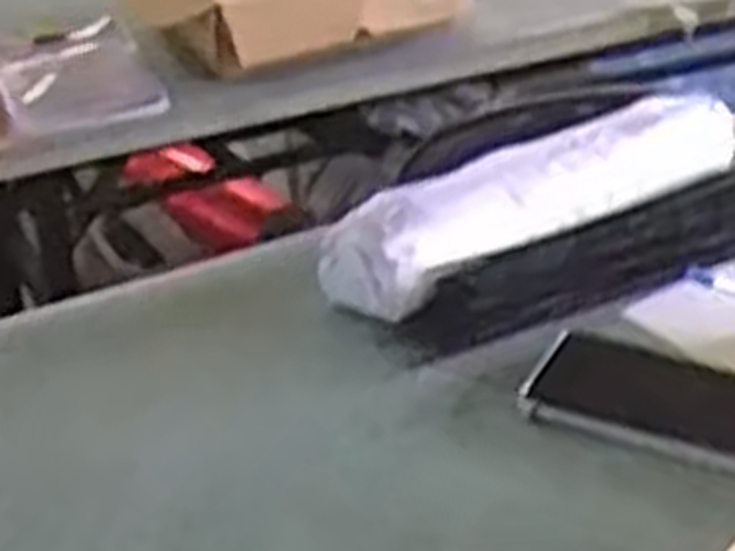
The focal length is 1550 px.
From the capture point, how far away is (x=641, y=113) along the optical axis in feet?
3.573

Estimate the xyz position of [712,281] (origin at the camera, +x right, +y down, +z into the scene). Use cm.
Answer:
(21.2, 0.4, 96.7)

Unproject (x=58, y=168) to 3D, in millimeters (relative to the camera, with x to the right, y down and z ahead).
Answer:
(-321, -111, 1595)

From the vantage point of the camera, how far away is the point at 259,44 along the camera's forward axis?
1639 mm

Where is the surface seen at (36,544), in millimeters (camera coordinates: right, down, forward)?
(-162, 132, 747)

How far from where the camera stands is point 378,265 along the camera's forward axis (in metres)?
0.950

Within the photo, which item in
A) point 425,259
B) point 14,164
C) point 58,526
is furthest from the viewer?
point 14,164

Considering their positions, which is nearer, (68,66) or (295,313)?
(295,313)

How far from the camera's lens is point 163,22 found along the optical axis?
1.708 metres

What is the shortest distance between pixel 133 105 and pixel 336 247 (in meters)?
0.660

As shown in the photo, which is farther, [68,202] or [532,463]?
[68,202]

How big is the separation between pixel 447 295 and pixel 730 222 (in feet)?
0.686

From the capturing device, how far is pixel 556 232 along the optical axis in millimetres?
1009

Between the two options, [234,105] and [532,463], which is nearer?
[532,463]

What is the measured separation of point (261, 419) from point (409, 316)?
0.131 meters

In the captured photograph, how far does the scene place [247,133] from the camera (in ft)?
5.548

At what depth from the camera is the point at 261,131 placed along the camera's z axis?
171.8cm

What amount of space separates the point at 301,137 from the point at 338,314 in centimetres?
84.3

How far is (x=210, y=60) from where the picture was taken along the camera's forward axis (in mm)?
1710

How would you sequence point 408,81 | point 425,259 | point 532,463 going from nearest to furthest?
point 532,463 → point 425,259 → point 408,81

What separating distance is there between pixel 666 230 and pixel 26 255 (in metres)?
0.881

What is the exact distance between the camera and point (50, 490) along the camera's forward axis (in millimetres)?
801

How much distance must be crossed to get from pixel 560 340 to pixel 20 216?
2.833 feet
